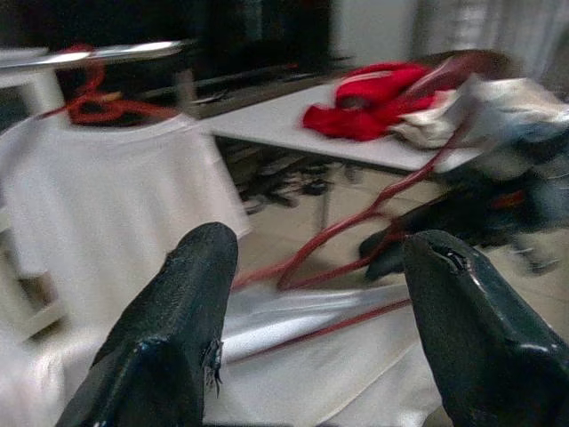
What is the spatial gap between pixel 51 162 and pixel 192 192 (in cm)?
24.2

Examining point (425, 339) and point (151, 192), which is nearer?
point (425, 339)

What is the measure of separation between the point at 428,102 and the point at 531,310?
2.710 ft

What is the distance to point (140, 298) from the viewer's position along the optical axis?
68 mm

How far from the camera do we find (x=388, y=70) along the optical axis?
84.4 cm

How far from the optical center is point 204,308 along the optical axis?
0.237 feet

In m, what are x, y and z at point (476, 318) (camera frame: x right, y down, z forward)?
(0.035, 0.019, 0.066)

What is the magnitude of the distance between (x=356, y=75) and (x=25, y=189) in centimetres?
71.3

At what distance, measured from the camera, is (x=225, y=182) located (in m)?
0.729

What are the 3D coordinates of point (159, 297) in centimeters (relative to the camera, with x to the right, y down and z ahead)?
(-2.3, 1.5, 6.7)

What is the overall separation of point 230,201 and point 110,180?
0.746 feet

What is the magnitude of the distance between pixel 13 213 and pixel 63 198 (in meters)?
0.080

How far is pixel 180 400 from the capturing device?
6.6 centimetres

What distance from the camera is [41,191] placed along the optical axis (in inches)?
25.16

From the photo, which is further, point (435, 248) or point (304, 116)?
point (304, 116)

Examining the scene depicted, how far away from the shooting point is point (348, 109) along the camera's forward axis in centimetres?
81.7

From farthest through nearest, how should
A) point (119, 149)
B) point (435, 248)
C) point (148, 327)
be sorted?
1. point (119, 149)
2. point (435, 248)
3. point (148, 327)

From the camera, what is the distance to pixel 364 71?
33.33 inches

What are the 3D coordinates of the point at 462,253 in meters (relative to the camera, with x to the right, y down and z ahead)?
(0.039, 0.008, 0.078)

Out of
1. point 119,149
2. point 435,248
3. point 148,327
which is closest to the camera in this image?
point 148,327

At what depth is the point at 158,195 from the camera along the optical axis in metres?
0.688

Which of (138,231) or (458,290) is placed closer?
(458,290)

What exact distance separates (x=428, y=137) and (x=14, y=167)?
2.507ft
